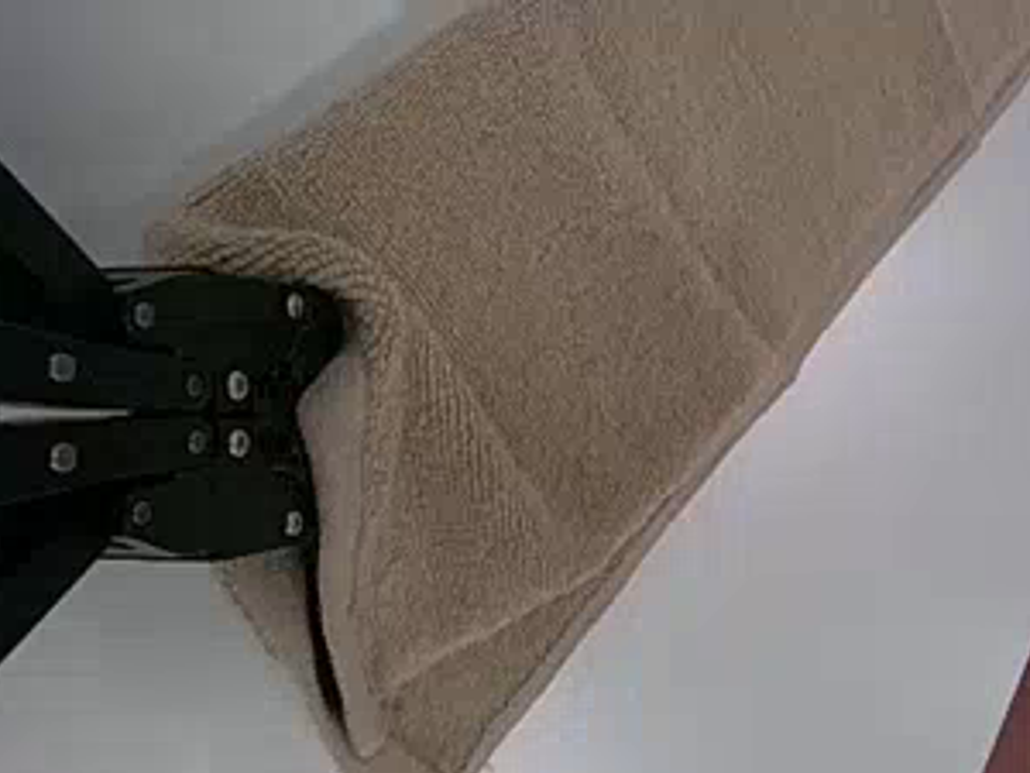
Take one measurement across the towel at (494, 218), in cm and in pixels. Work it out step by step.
Real size ~ 17.2 cm
Endpoints: (342, 100), (751, 418)
Size in the image = sqrt((751 - 342)**2 + (418 - 100)**2) = 518 px
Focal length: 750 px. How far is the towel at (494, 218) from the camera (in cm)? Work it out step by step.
Distance = focal length * real size / size in the image = 750 * 17.2 / 518 = 24.9 cm
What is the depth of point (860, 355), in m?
0.33
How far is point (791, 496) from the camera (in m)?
0.30
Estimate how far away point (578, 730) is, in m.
0.25
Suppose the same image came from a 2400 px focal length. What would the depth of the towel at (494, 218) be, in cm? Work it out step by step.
Distance = focal length * real size / size in the image = 2400 * 17.2 / 518 = 79.7 cm
